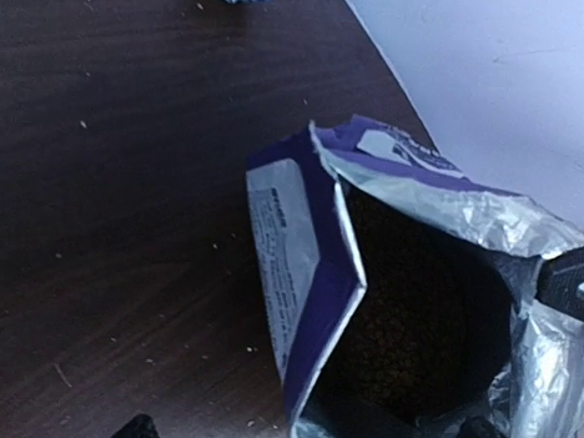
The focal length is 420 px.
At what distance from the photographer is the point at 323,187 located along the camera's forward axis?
148 mm

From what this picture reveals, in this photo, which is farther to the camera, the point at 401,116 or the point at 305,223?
the point at 401,116

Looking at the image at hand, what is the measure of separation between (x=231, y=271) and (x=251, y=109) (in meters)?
0.18

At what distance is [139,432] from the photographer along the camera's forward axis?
8.3 cm

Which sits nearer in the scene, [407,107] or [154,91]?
[154,91]

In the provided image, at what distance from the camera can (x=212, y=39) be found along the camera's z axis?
0.44 m

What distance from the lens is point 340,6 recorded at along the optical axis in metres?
0.65

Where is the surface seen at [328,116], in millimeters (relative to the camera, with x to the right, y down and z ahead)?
(45, -126, 507)

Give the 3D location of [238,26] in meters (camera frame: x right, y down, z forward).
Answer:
(-0.065, -0.233, 0.472)

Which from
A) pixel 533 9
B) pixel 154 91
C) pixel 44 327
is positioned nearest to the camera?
pixel 44 327

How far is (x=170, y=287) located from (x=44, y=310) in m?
0.10

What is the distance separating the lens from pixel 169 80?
0.38 meters

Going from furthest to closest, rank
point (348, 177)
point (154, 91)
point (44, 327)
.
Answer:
point (154, 91) → point (44, 327) → point (348, 177)

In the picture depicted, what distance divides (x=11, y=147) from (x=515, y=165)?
684 millimetres

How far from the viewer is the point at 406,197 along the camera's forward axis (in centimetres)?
14.1

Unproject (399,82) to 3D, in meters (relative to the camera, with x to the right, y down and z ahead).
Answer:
(0.192, -0.244, 0.710)

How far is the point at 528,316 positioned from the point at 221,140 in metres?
0.32

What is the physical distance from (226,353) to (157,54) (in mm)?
290

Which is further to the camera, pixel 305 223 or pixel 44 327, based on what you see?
pixel 44 327

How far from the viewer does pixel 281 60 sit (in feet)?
1.62

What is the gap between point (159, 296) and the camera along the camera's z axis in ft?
0.99

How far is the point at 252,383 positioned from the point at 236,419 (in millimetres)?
33

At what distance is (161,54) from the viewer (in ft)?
1.27
